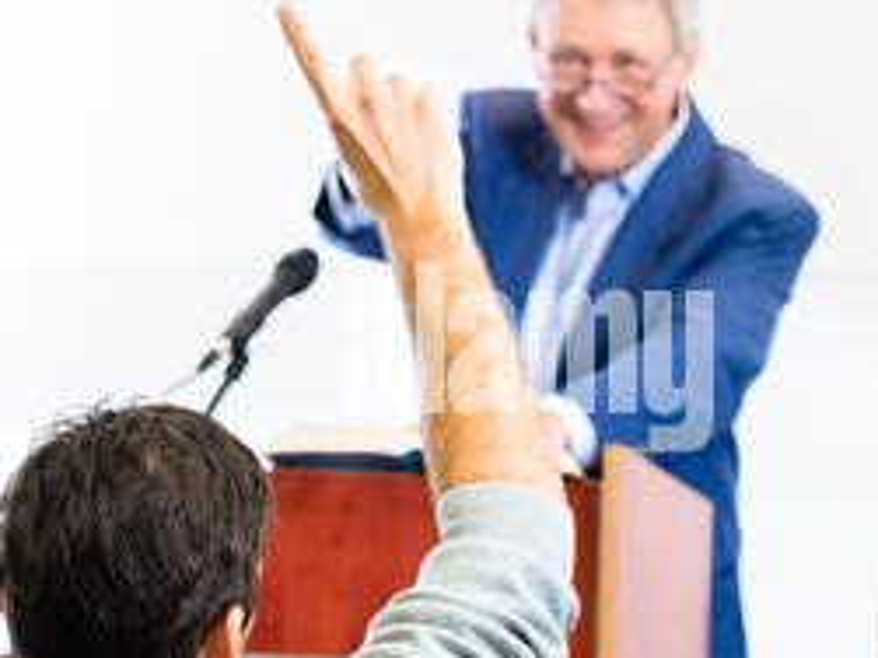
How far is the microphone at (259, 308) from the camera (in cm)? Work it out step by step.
Edges: (311, 248), (203, 372)
Physical size across the view ~ 24.5 cm
Apparent size = sqrt((311 - 203)**2 + (372 - 248)**2) = 164 px
Focal length ~ 2450 px
Depth = focal length * physical size / apparent size = 2450 * 24.5 / 164 = 366.0 cm
